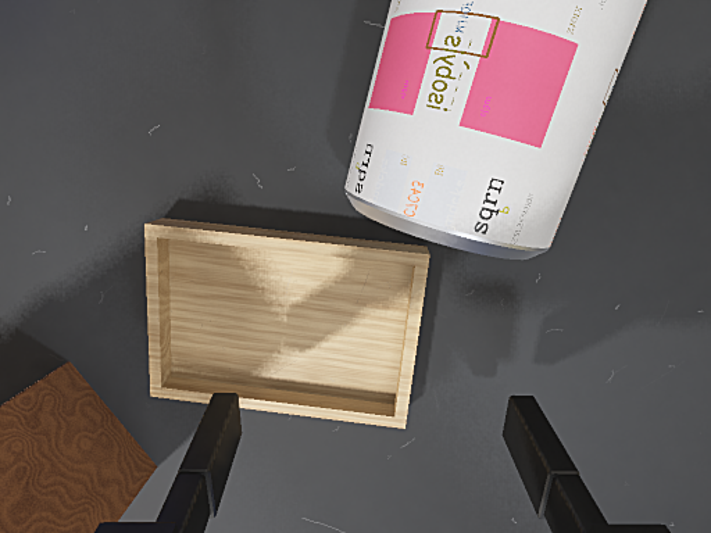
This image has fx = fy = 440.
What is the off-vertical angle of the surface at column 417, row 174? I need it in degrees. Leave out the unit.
65
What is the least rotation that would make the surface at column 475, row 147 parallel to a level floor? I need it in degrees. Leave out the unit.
5
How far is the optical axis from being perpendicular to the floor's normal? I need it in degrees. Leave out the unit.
74
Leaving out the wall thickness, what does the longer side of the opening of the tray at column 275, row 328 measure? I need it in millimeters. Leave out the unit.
100
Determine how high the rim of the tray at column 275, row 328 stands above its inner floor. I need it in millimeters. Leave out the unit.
9
